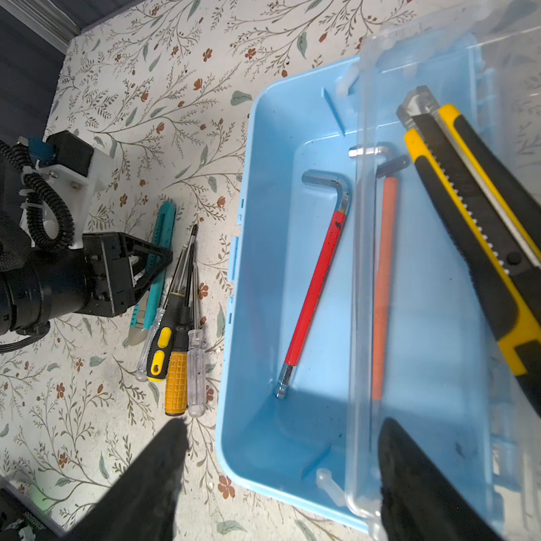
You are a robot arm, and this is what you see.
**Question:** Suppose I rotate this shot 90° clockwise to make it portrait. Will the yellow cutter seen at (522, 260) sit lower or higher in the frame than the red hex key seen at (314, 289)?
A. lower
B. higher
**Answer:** A. lower

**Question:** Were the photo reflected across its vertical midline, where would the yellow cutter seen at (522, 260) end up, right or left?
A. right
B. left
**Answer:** B. left

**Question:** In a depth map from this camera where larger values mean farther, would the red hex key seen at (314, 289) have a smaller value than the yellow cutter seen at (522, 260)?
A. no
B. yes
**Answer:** A. no

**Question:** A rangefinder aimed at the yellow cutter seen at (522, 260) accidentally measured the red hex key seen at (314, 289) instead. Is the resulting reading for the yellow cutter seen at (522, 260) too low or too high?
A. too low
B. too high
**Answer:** B. too high

